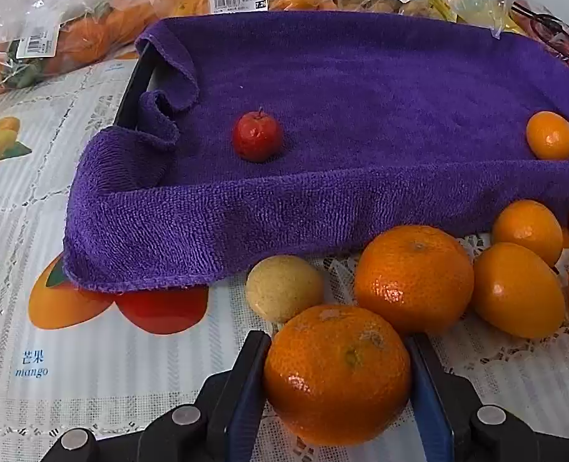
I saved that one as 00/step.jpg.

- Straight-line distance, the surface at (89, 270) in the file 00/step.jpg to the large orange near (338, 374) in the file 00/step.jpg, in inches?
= 4.1
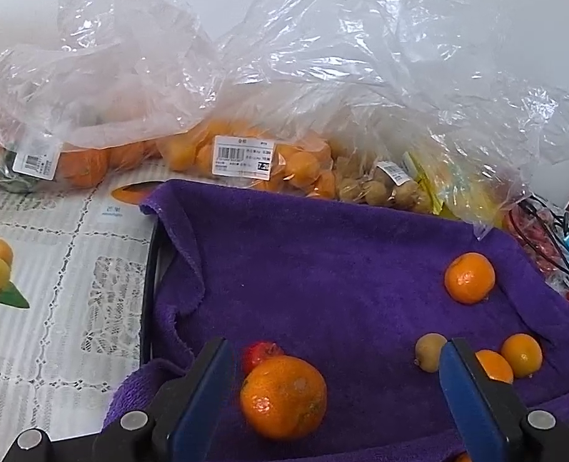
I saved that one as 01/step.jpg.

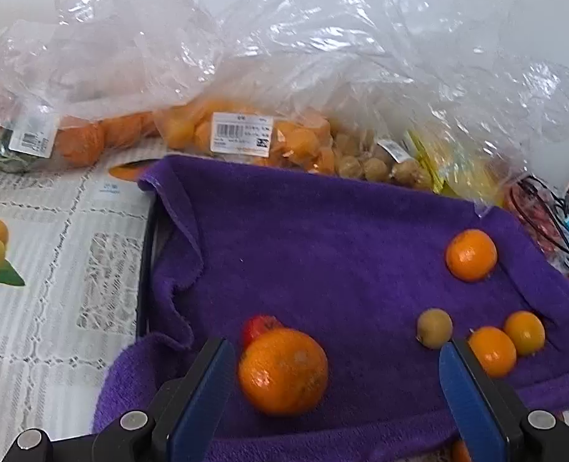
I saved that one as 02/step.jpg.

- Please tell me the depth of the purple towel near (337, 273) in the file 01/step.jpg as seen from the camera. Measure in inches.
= 11.4
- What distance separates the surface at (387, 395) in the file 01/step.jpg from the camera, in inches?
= 8.3
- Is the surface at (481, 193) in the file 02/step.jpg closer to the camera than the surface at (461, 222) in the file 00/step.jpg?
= No
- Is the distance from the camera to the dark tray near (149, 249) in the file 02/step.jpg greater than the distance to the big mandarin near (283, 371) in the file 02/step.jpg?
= Yes
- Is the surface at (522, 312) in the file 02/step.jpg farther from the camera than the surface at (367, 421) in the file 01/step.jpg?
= Yes
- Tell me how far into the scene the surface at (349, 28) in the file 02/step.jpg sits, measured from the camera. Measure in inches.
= 7.1
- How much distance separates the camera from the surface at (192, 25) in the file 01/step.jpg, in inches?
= 8.1
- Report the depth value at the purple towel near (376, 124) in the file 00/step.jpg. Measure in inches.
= 8.3
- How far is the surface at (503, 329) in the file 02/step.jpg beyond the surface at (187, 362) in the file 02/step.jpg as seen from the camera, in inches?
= 2.4
